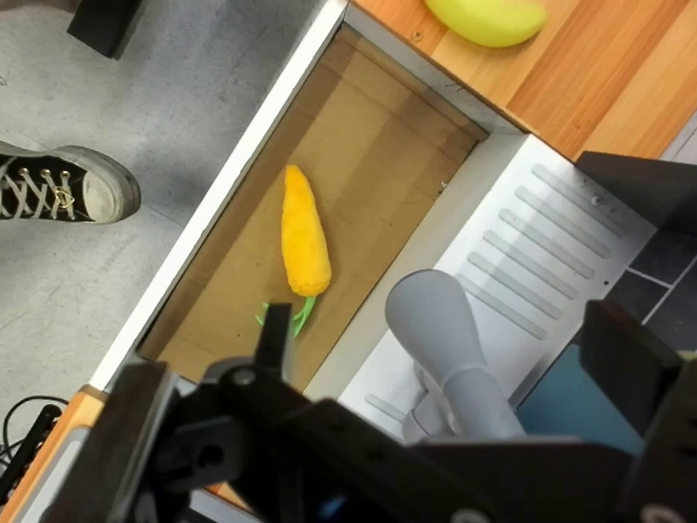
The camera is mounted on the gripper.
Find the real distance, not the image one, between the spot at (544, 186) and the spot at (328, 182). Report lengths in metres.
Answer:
They're about 0.172 m apart.
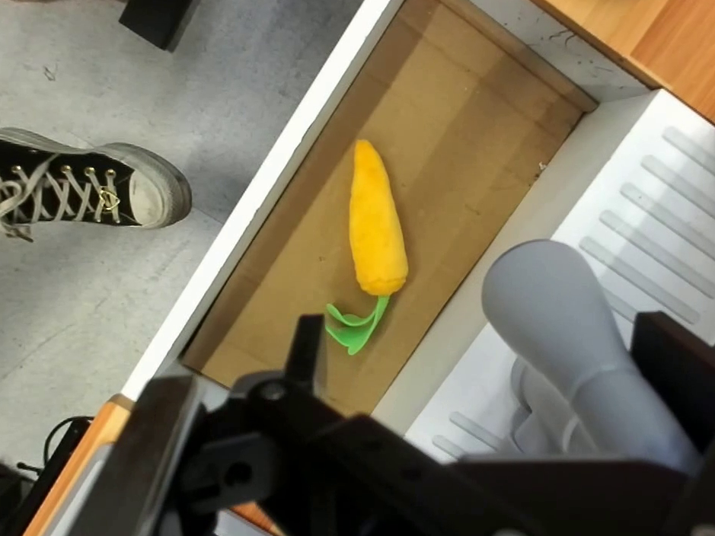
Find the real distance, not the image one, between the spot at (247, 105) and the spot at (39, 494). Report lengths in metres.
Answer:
They're about 0.614 m apart.
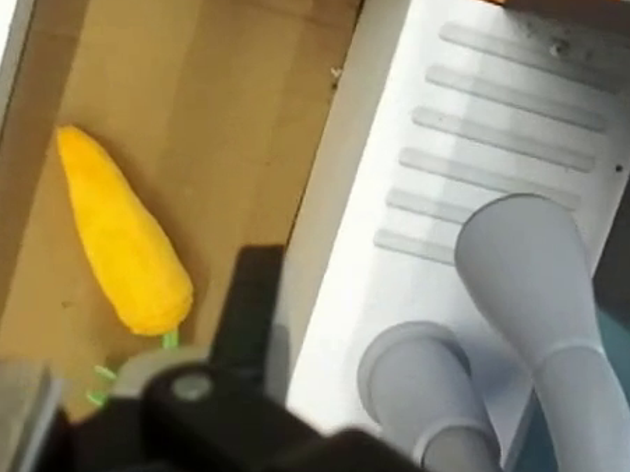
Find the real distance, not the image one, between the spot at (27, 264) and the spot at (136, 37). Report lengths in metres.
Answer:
They're about 0.121 m apart.
